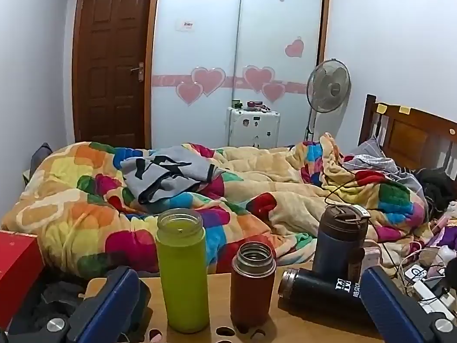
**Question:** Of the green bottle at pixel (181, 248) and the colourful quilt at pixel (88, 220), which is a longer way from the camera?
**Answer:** The colourful quilt

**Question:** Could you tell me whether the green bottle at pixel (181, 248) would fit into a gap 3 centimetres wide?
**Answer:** No

